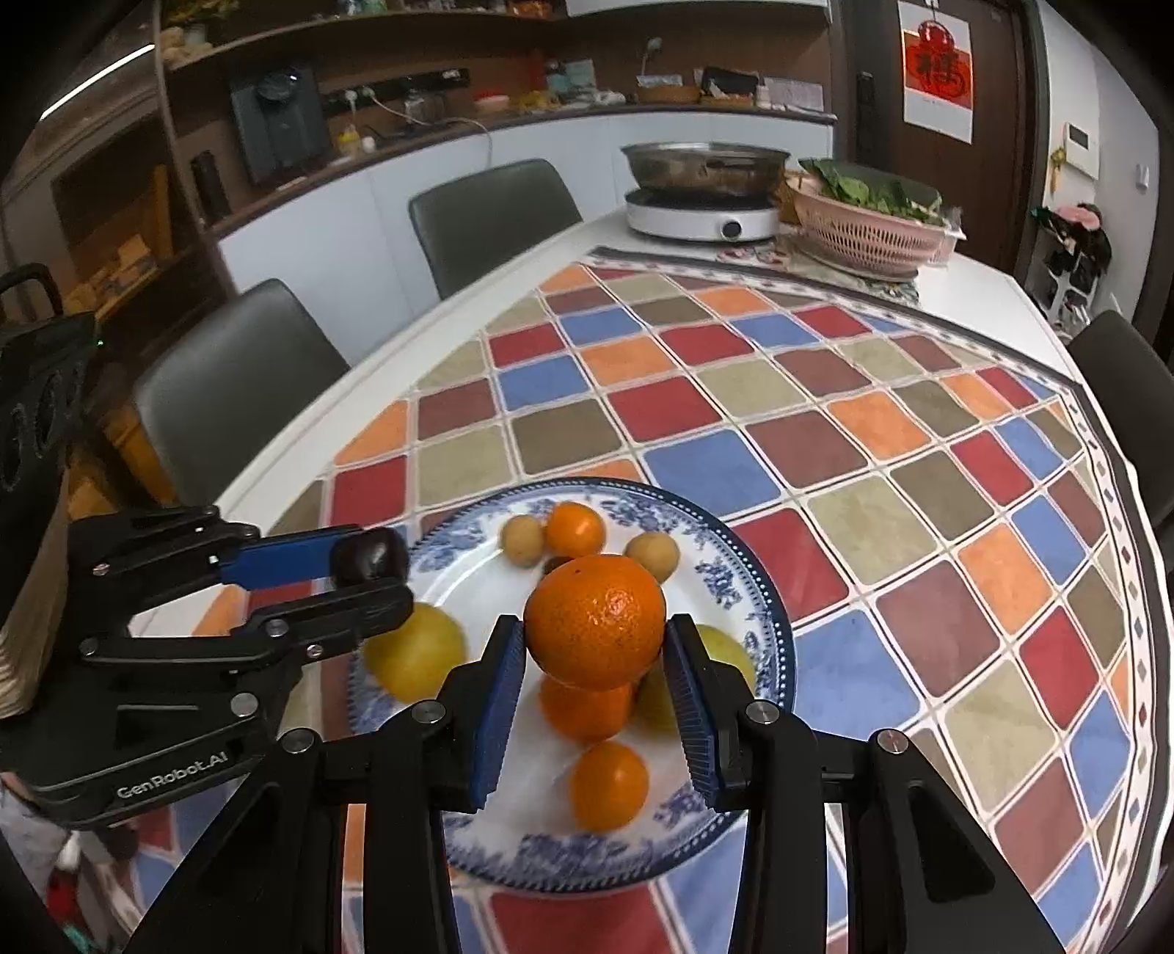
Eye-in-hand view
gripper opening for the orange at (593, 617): 0.037 m
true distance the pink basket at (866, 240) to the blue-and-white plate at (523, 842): 0.651 m
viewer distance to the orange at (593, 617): 0.111 m
